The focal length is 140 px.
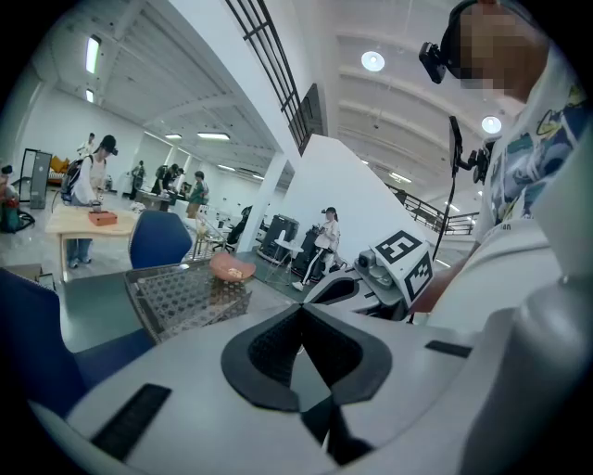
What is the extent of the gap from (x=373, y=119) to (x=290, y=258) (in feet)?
17.881

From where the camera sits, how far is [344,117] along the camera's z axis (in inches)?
167.10

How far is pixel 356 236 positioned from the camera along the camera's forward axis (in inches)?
126.71

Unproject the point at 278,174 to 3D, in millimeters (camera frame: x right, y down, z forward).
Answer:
(-442, -1349, 2924)

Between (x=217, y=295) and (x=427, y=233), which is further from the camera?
(x=427, y=233)

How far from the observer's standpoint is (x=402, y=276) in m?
0.135

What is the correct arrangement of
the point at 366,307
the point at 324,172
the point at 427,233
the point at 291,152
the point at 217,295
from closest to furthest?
the point at 366,307 < the point at 217,295 < the point at 291,152 < the point at 324,172 < the point at 427,233

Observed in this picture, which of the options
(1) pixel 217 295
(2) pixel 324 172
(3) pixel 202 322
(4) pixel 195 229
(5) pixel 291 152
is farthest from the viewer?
(2) pixel 324 172

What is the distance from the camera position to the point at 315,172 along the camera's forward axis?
349.3 centimetres

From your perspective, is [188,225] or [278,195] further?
[278,195]

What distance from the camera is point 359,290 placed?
18.1 cm

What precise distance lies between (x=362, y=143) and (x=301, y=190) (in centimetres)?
381.8

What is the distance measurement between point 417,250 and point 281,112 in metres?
2.966

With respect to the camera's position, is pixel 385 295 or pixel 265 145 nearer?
pixel 385 295

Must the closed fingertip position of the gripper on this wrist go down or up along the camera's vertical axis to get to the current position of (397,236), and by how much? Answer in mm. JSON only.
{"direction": "up", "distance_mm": 54}

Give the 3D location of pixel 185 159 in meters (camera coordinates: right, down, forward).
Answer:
(-4.753, -3.257, 4.539)

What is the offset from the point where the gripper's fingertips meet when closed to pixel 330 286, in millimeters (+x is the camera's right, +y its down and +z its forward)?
(40, 22, 92)

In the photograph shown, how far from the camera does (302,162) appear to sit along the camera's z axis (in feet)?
11.759

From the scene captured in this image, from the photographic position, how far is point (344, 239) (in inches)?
128.51

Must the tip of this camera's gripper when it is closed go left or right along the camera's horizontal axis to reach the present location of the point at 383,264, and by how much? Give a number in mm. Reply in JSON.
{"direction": "right", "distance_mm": 108}

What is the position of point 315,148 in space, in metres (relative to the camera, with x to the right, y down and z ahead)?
(0.469, -2.427, 3.523)

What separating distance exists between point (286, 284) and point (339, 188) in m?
2.565

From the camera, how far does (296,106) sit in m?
2.517

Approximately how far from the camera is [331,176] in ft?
11.151

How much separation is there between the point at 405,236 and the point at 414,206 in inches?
226.94

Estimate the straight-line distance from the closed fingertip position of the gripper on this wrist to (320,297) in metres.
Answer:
0.094

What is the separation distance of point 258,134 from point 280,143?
718 mm
